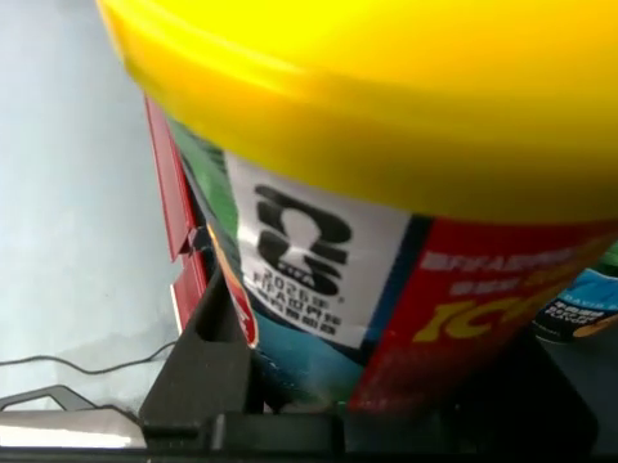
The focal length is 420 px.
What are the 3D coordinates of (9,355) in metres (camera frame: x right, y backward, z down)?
(-0.809, -1.119, 0.336)

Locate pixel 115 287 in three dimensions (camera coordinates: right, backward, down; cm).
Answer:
(-57.7, -123.9, 16.7)

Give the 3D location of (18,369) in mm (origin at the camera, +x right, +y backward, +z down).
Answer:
(-771, -1100, 368)

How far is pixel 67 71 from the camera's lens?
1.79 metres

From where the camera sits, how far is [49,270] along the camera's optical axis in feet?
4.13

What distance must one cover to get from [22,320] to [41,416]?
396 mm

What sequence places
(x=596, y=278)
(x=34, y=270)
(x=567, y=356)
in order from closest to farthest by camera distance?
(x=596, y=278) → (x=567, y=356) → (x=34, y=270)

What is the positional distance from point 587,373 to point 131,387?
3.645ft

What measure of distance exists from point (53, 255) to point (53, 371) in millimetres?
368

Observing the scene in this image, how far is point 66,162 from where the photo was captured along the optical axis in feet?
4.91

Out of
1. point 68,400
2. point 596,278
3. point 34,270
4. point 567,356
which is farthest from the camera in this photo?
point 34,270

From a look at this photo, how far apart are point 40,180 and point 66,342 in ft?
2.07

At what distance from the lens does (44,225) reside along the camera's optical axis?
134.4 centimetres

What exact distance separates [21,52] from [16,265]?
1159 mm

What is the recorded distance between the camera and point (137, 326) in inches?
46.45

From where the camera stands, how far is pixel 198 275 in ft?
0.80

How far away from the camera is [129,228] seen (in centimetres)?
135.3

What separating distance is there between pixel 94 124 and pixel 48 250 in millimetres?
572

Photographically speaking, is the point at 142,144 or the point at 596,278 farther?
the point at 142,144

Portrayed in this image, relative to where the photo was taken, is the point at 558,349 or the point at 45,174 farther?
the point at 45,174

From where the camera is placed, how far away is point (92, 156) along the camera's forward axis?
4.984ft

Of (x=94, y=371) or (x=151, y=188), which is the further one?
(x=151, y=188)

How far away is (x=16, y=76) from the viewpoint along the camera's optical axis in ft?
5.77
